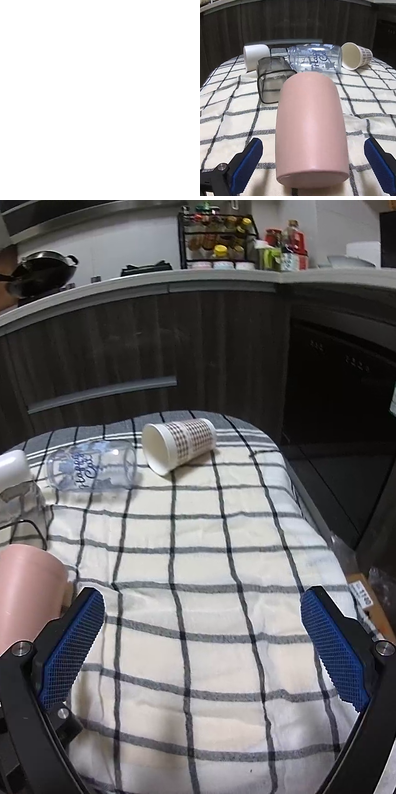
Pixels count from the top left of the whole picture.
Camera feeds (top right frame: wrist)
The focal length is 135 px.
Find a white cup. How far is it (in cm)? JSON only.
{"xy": [256, 56], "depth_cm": 29.7}
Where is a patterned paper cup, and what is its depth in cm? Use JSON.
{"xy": [356, 59], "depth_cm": 32.7}
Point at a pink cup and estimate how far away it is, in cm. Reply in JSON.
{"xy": [310, 128], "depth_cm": 9.6}
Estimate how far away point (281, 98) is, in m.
0.137
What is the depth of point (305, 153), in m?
0.083
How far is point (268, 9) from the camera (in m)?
0.730
